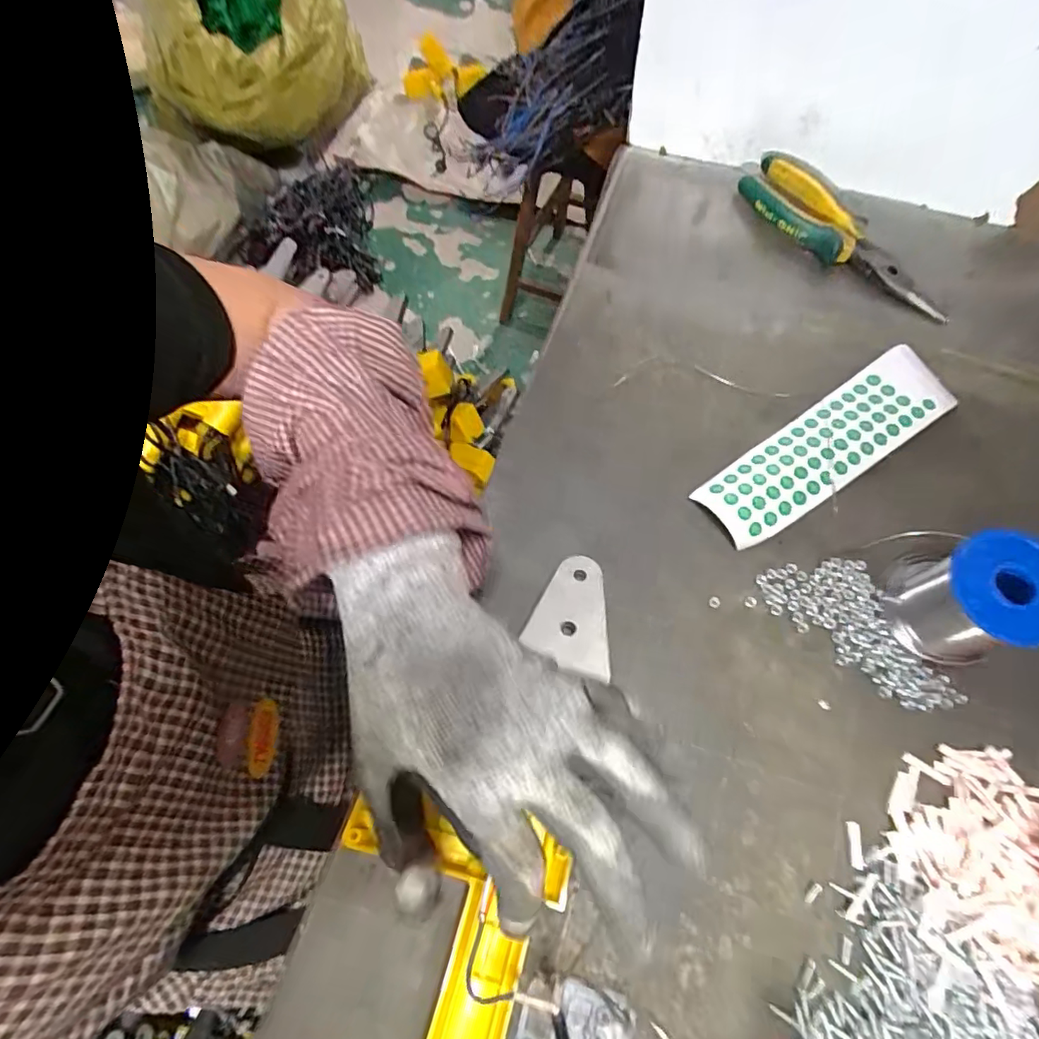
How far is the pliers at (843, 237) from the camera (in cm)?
45.7
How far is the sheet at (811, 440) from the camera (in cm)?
39.2
